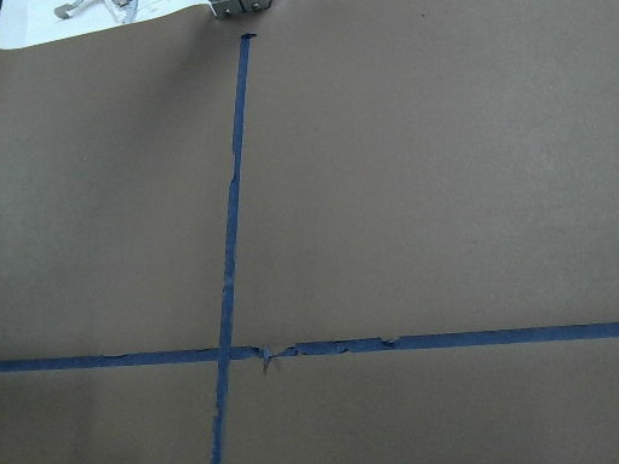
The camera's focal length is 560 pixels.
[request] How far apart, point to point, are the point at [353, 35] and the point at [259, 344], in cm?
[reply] 32.1 cm
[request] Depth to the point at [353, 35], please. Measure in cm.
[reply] 56.1 cm
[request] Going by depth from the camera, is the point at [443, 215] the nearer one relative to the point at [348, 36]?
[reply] Yes
